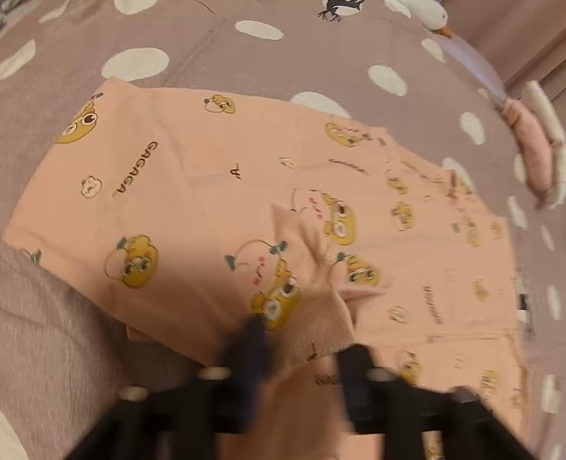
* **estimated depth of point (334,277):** 0.161 metres.
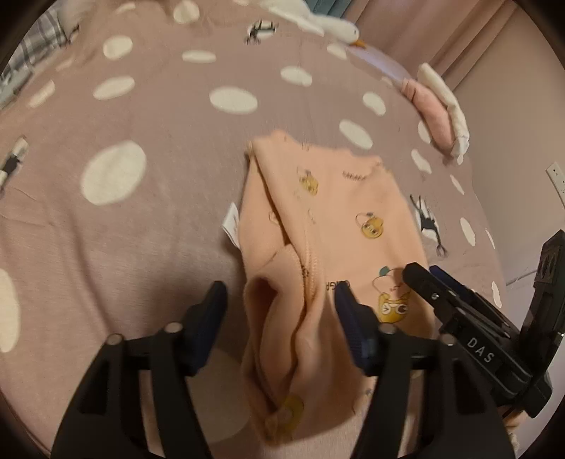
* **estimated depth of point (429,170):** 0.395 metres.
